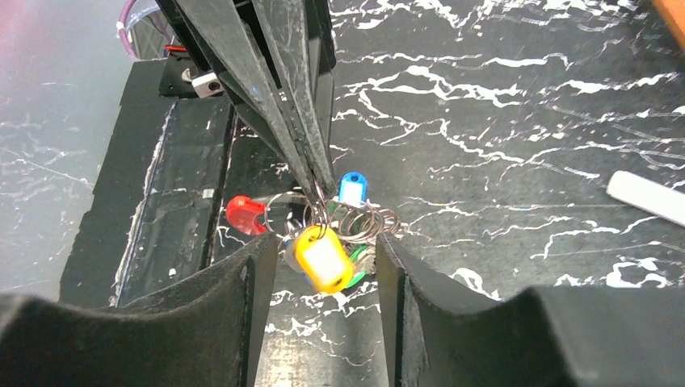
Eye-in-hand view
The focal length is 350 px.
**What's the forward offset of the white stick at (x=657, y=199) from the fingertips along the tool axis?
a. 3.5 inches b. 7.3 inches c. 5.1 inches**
a

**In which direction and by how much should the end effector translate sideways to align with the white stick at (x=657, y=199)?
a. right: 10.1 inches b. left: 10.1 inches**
a

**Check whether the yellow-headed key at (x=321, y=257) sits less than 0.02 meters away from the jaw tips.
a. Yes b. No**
a

